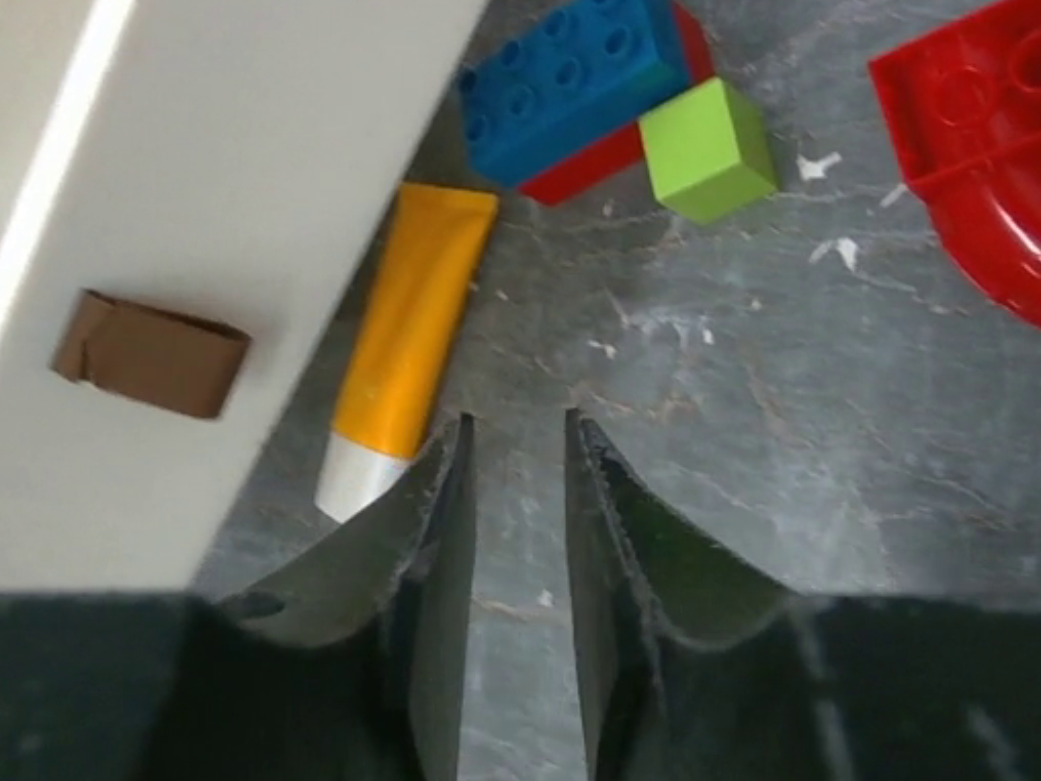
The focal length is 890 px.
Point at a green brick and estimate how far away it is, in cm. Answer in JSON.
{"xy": [703, 138], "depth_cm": 22.2}
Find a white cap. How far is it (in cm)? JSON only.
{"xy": [361, 472], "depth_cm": 28.9}
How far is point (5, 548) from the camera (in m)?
0.207
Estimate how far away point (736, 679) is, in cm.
3.8
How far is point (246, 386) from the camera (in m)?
0.228
